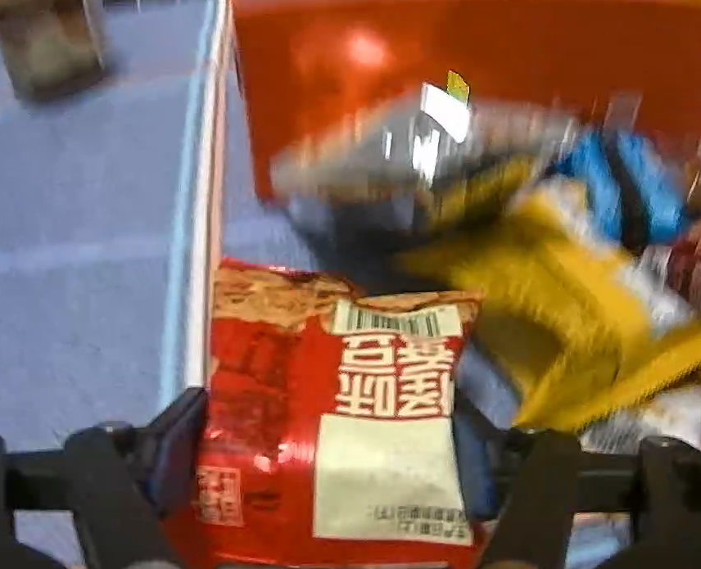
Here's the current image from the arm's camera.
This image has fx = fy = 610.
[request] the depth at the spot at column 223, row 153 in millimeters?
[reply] 320 mm
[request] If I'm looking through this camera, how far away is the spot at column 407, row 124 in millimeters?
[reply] 184 mm
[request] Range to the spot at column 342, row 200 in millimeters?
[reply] 189 mm
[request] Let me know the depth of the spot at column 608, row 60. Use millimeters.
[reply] 252 mm
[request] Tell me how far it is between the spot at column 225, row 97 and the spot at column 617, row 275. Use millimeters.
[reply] 261 mm
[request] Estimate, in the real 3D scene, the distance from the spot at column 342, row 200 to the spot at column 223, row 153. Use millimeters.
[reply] 154 mm
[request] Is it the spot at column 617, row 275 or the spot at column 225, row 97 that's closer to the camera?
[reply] the spot at column 617, row 275
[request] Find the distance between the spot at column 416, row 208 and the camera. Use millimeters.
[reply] 195 mm
